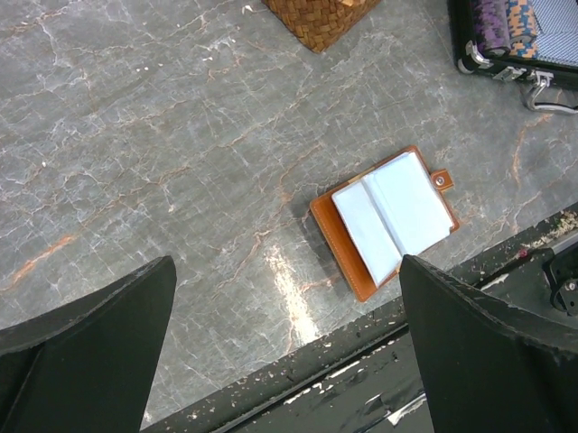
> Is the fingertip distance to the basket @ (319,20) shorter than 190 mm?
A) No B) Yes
A
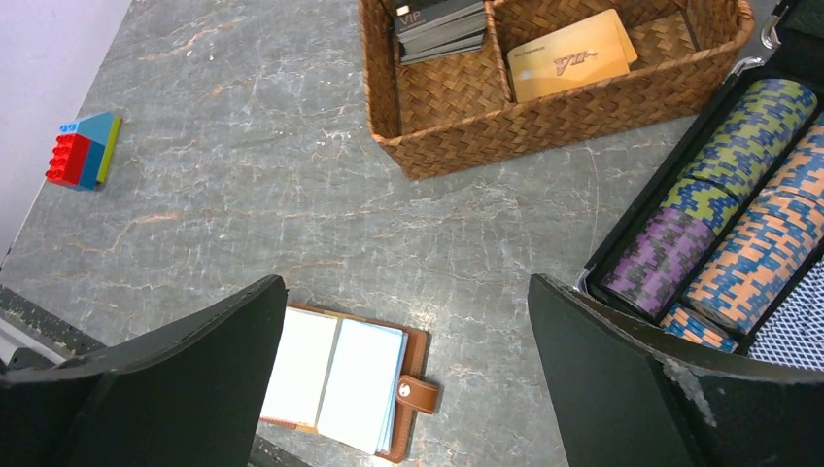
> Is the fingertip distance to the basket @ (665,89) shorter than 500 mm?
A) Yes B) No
A
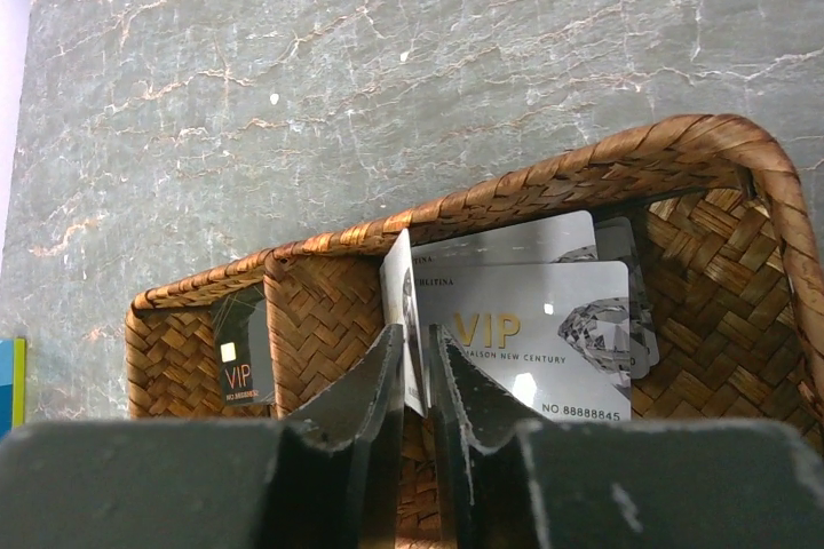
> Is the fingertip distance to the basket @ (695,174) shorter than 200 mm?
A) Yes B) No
A
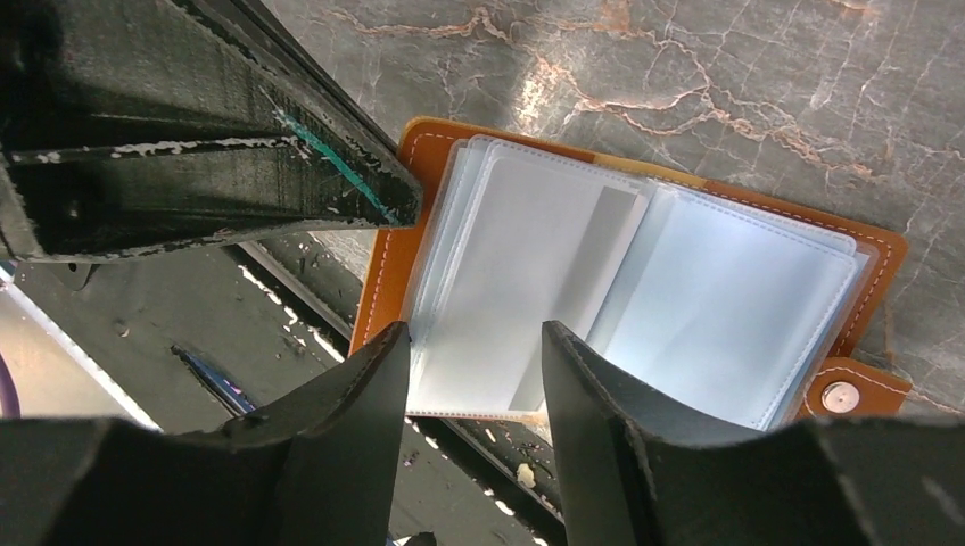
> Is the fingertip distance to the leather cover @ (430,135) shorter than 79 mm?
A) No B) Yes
B
